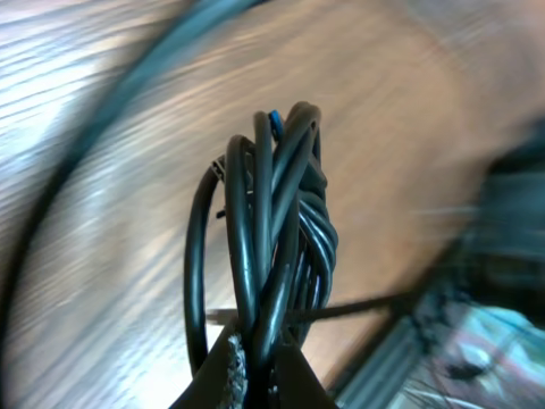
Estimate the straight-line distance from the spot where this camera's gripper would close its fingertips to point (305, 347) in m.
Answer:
0.250

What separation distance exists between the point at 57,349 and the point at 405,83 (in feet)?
1.297

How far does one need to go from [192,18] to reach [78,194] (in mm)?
150

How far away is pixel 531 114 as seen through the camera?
562 millimetres

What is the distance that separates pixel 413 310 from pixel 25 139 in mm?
363

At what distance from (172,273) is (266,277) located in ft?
0.615

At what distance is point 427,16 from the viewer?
42.2 centimetres

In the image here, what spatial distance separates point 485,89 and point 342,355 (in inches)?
15.36

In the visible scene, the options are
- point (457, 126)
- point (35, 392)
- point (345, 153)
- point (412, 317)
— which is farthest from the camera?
point (457, 126)

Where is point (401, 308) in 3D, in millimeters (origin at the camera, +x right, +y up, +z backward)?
(133, -107, -382)

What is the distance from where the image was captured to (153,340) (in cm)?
25.3

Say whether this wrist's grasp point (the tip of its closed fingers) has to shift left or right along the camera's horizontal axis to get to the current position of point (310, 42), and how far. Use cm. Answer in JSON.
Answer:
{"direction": "right", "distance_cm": 3.7}

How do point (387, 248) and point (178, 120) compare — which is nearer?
point (178, 120)

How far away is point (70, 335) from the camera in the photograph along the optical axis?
22.5 cm

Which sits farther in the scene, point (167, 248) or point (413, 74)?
point (413, 74)

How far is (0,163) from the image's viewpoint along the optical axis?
8.08 inches

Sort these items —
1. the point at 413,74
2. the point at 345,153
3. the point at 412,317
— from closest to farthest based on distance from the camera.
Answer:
the point at 345,153 → the point at 412,317 → the point at 413,74

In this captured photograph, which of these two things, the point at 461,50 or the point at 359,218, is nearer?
the point at 359,218

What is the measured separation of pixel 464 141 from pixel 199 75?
0.349 metres

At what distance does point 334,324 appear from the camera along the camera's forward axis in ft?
1.124

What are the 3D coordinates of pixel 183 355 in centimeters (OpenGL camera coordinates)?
(-6.5, -10.9, -26.5)

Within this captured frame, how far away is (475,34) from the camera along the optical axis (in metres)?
0.477

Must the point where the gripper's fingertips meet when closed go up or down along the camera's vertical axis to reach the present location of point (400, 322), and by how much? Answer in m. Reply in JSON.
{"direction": "down", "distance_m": 0.084}

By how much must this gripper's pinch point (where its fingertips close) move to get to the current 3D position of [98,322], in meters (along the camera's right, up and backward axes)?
(-0.109, -0.042, -0.138)

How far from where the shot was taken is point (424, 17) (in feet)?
1.376

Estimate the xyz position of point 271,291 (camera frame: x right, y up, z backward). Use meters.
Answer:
(0.000, -0.020, -0.087)

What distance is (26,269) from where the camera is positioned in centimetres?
21.2
